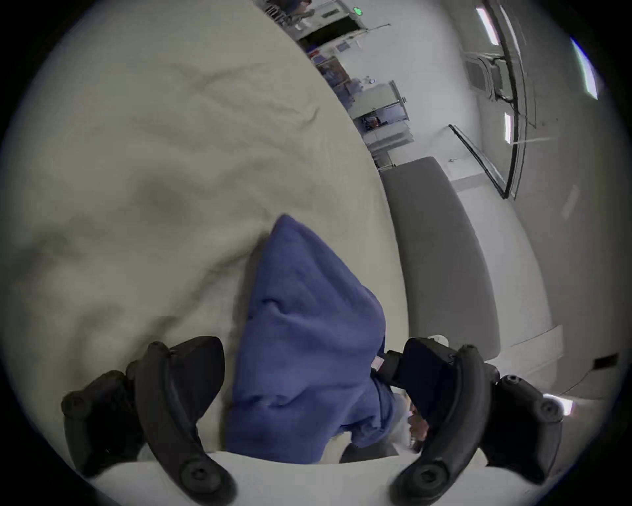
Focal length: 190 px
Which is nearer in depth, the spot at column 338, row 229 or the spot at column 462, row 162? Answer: the spot at column 338, row 229
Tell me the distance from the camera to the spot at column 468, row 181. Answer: 5.93 m
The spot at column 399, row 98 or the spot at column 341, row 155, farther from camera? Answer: the spot at column 399, row 98
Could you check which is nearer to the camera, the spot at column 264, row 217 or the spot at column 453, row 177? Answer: the spot at column 264, row 217
